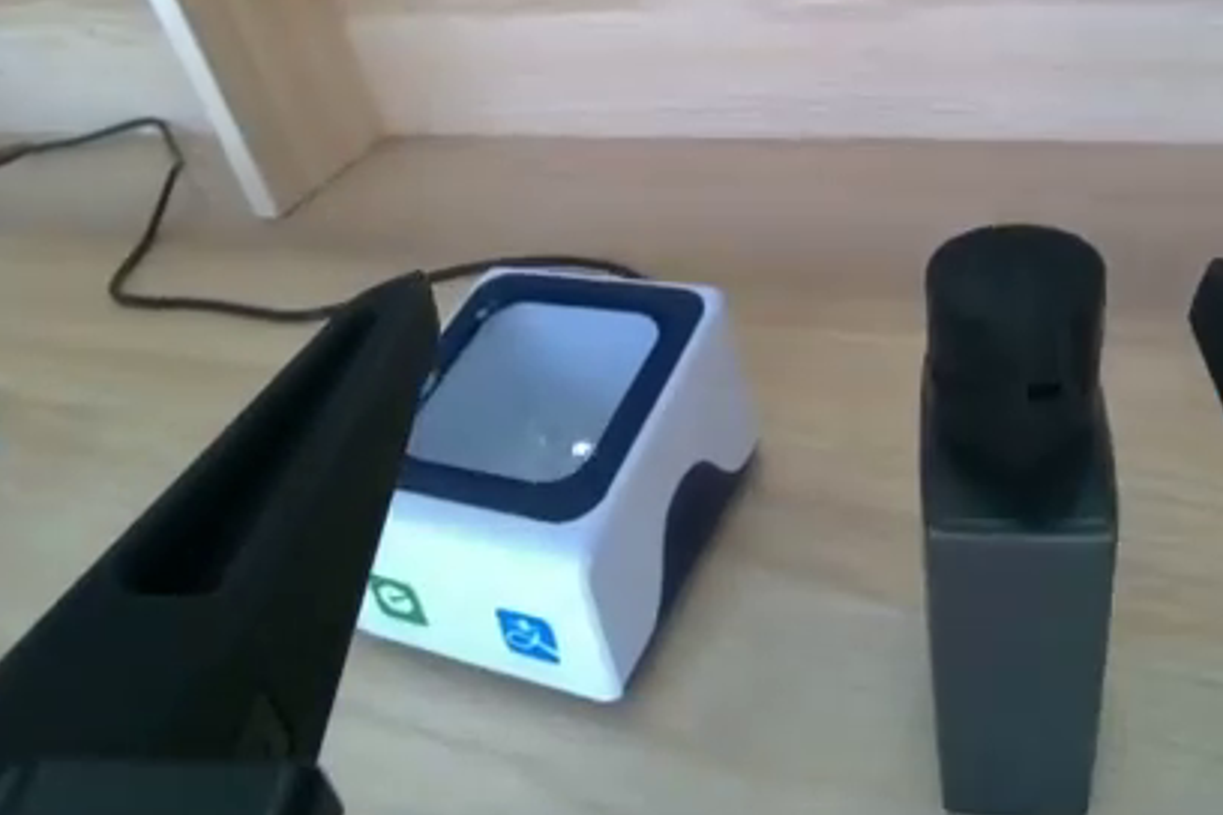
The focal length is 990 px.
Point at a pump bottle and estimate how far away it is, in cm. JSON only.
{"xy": [1017, 552], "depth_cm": 16.6}
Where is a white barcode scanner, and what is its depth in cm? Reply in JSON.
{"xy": [544, 477], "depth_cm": 26.9}
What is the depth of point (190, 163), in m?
0.651
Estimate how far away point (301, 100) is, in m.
0.563
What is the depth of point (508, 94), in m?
0.570
